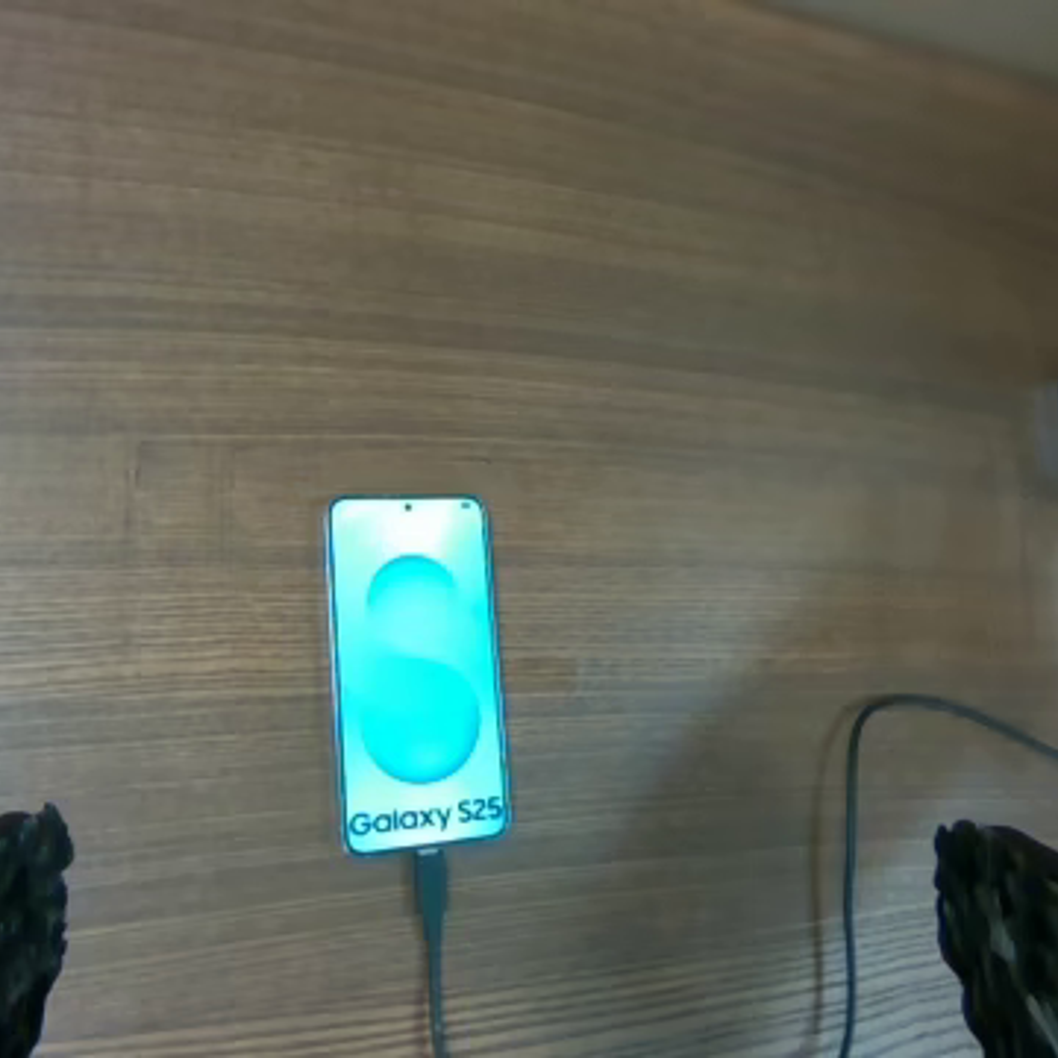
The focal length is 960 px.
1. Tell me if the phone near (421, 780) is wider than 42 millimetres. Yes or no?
Yes.
